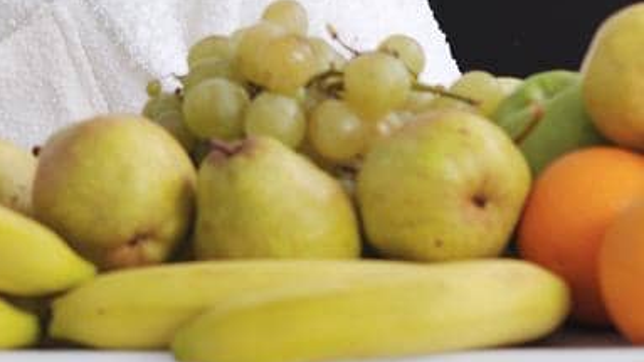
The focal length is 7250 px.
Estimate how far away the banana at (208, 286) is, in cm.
295.8
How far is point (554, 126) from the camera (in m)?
3.030
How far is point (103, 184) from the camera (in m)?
2.982
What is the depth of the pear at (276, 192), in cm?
297.4
